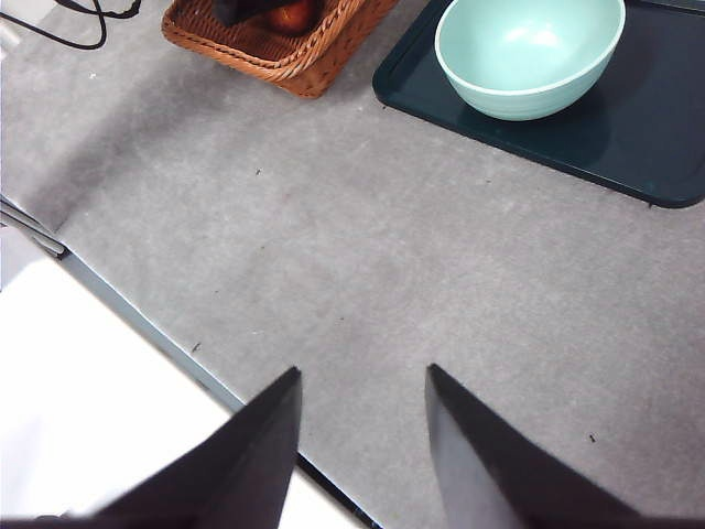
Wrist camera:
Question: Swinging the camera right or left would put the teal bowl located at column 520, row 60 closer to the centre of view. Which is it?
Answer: right

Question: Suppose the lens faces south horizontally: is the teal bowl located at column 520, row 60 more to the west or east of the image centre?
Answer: west

